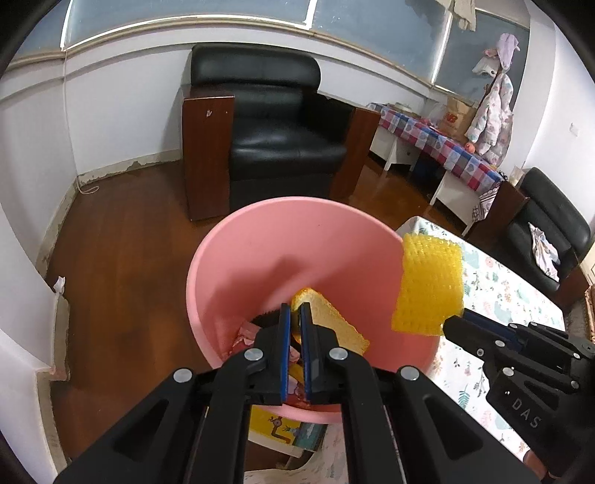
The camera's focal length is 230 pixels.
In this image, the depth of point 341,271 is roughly 307 mm.
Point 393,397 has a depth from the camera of 63 mm.
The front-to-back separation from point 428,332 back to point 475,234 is 1053 mm.
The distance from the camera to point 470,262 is 299 mm.
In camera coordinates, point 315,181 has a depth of 1081 mm.
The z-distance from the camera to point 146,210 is 962 mm.
